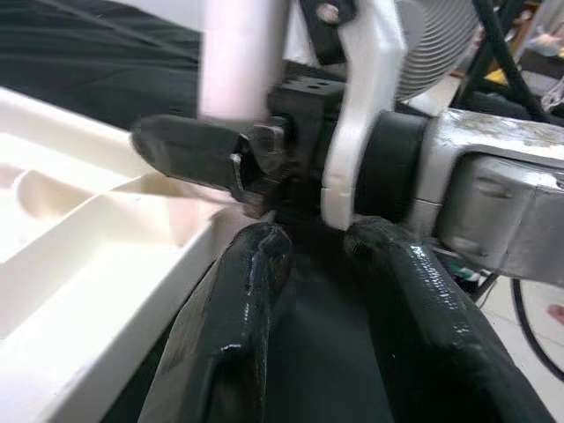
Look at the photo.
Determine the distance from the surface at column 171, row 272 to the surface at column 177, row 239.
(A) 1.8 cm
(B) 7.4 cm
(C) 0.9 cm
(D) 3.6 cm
D
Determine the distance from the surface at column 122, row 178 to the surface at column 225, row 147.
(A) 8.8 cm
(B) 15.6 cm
A
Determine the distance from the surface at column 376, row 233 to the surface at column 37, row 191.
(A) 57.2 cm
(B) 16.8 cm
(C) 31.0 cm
B
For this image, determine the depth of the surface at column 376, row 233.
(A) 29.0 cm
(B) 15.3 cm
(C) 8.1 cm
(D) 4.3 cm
C
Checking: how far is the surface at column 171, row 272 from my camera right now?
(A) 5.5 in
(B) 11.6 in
A
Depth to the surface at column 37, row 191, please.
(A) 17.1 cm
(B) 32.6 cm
A
